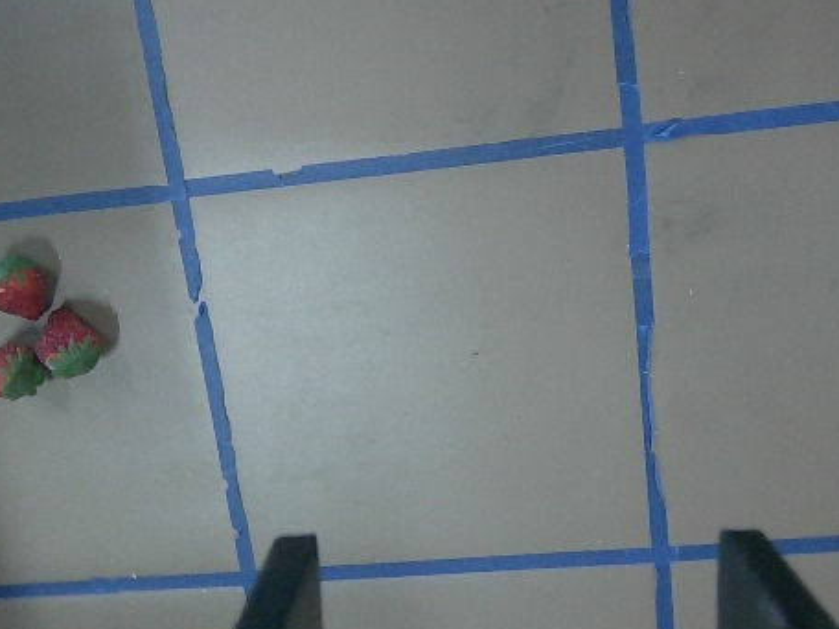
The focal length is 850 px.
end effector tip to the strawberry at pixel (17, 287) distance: 38.8 centimeters
